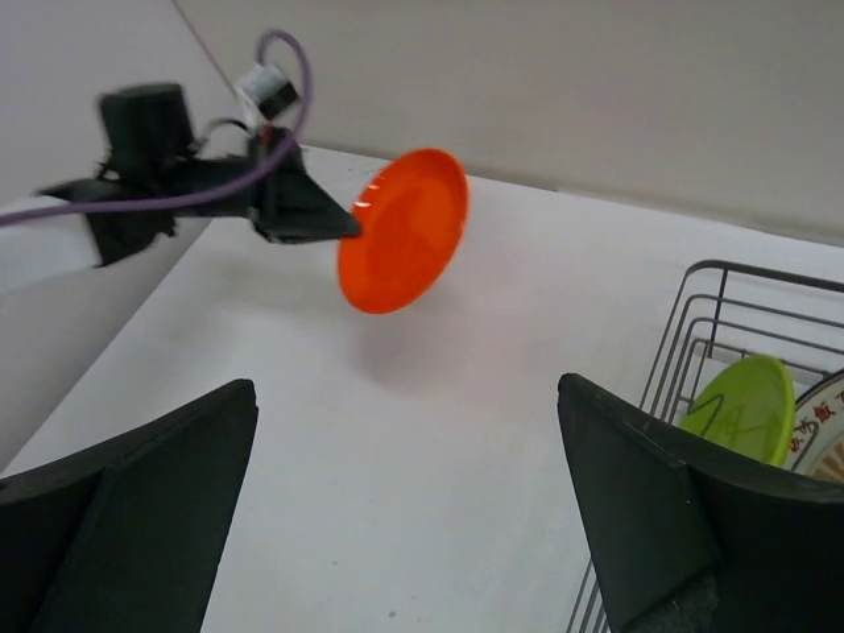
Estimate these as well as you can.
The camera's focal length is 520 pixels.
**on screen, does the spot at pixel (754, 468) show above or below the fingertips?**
below

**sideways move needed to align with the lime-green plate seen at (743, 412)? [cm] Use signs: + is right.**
22.5

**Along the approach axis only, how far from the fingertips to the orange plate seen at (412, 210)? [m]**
0.282

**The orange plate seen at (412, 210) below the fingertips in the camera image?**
no

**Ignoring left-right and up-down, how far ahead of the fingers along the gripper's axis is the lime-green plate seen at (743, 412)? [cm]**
9.8

